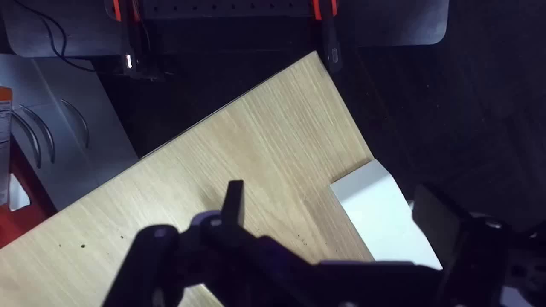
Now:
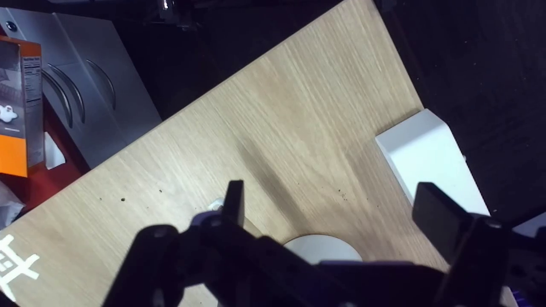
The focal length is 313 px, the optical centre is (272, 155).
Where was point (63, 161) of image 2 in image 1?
[27, 203]
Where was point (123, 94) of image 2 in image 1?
[97, 132]
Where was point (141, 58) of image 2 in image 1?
[119, 96]
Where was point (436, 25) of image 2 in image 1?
[399, 71]
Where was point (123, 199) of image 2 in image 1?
[83, 246]
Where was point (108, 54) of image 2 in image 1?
[85, 93]
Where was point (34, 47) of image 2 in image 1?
[5, 91]
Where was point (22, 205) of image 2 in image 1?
out of view
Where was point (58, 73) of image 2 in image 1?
[29, 114]
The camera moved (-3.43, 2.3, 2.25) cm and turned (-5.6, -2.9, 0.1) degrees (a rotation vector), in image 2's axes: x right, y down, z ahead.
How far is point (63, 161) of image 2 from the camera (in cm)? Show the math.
Same point in image 1: (27, 203)
Lens distortion: small
With the camera's turn undone = (27, 203) rotated by (5.6, 2.9, -0.1) degrees = (54, 171)
Shift in y = 171 - 161 = 10 px
Pixels from centre = 171 - 155 = 16 px
Depth = (focal length * move down - pixels from centre * move ahead) / shift = (313 * 2.3 - 16 * 2.25) / 10 = (719.9 - 36) / 10 = 683.9 / 10 = 68.4 cm
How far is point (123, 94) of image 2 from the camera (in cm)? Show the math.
Same point in image 1: (97, 132)
Lens distortion: small
With the camera's turn undone = (97, 132) rotated by (5.6, 2.9, -0.1) degrees = (115, 102)
Shift in x = 115 - 123 = -8 px, too small to triangulate
Estimated depth ≈ 101.1 cm
